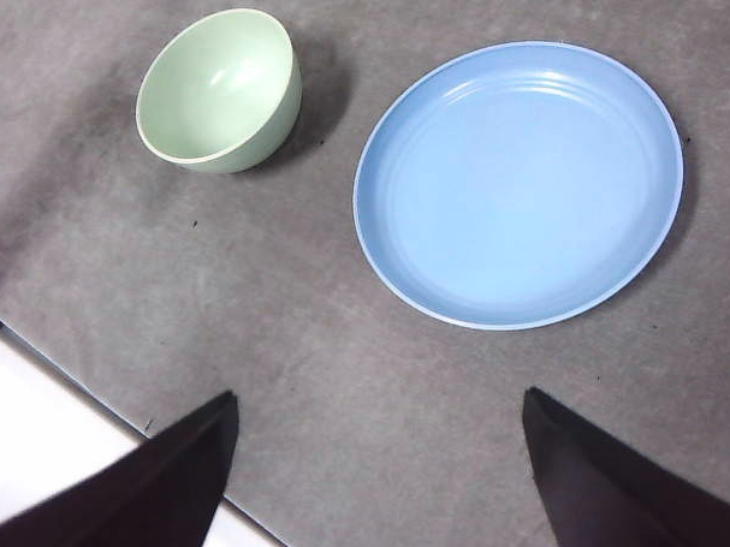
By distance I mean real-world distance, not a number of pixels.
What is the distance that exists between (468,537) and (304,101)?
343mm

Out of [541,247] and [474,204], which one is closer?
[541,247]

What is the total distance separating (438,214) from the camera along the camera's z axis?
0.37 metres

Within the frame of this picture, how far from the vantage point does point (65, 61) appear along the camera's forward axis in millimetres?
578

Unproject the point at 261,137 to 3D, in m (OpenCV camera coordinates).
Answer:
(-0.073, -0.097, 0.388)

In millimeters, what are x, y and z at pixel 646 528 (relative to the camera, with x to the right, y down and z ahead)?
(39, 35, 74)

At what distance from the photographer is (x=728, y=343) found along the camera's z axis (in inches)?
11.34

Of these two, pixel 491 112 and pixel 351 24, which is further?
pixel 351 24

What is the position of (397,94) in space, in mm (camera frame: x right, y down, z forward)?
(25, -139, 420)

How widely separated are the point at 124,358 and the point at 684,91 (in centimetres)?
43.5

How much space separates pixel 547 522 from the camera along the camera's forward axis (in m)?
0.29

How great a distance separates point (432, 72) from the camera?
380 mm

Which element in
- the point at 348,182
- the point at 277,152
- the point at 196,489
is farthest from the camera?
the point at 277,152

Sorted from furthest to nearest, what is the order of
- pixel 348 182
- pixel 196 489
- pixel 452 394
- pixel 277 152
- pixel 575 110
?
pixel 277 152 → pixel 348 182 → pixel 575 110 → pixel 452 394 → pixel 196 489

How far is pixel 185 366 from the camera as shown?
40.0cm

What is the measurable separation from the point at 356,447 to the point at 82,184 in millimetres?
357

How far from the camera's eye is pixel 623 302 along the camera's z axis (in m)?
0.31

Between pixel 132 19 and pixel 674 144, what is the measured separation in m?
0.52

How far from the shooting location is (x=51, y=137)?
0.54 m

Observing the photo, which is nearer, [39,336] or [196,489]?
[196,489]

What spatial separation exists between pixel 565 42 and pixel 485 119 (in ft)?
0.27

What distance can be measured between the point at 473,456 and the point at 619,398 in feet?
0.29

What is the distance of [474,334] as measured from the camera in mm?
337
